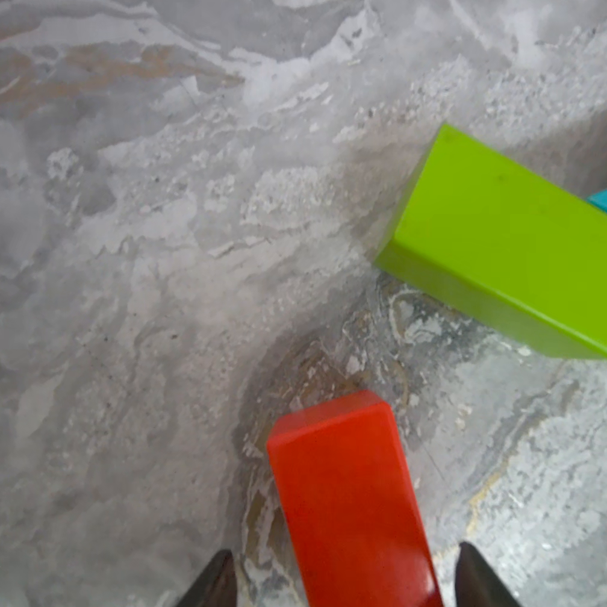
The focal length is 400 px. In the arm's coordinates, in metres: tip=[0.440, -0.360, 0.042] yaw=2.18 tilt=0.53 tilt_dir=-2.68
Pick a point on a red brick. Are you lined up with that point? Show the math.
Red brick: pixel (340, 463)
Where the gripper would land: (345, 562)
Error right in the image ≈ -0.003 m
Error up in the image ≈ 0.024 m
Image right, in the arm's axes = (cos(yaw), sin(yaw)) = (cos(2.18), sin(2.18)) = (-0.572, 0.820)
Image up, in the arm's axes = (-sin(yaw), cos(yaw)) = (-0.820, -0.572)
Move = error right × image right + error up × image up = -0.003 × (-0.572, 0.820) + 0.024 × (-0.820, -0.572) = (-0.018, -0.016) m
Target = tip + move = (0.440, -0.360) + (-0.018, -0.016) = (0.422, -0.376) m
Length of the move = √((-0.018)² + (-0.016)²) = 0.024 m
Lined up (within 0.02 m)? 0.024 ≥ 0.02, so no
